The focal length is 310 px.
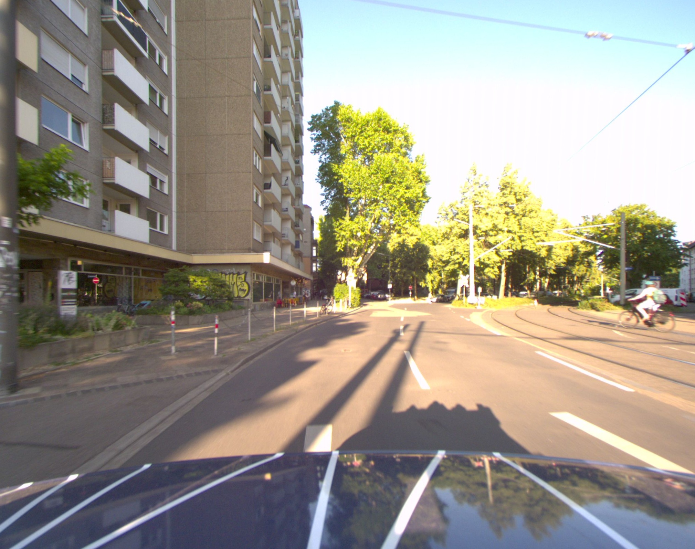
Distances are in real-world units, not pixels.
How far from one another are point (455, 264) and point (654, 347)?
1095 inches

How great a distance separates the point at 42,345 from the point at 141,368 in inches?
74.1

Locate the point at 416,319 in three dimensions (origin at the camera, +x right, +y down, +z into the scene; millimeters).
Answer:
(4009, 2650, 18426)

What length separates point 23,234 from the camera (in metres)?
10.5

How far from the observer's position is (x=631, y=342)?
9.73 meters

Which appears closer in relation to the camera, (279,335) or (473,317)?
(279,335)

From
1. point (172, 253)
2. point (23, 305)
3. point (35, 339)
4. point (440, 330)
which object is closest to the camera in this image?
point (35, 339)

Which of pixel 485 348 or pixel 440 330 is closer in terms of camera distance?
pixel 485 348

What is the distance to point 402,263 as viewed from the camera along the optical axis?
201ft

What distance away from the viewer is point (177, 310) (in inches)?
546

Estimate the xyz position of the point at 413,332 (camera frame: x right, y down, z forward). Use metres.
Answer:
(2.54, 2.28, 12.12)

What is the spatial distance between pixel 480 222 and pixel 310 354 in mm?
32375

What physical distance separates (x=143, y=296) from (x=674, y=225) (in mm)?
58700

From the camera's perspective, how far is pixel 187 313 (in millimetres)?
12918

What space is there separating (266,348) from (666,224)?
52874mm

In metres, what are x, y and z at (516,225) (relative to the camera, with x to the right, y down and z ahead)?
(19.18, -5.51, 36.90)

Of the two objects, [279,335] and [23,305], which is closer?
[279,335]

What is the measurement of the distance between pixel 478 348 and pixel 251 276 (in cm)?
1731

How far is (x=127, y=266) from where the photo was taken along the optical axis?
1731 centimetres

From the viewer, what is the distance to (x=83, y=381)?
5.30 m

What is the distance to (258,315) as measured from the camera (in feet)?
64.9

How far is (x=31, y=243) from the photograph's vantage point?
11970 mm

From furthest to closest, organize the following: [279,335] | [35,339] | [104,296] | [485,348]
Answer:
[104,296] > [279,335] > [485,348] > [35,339]
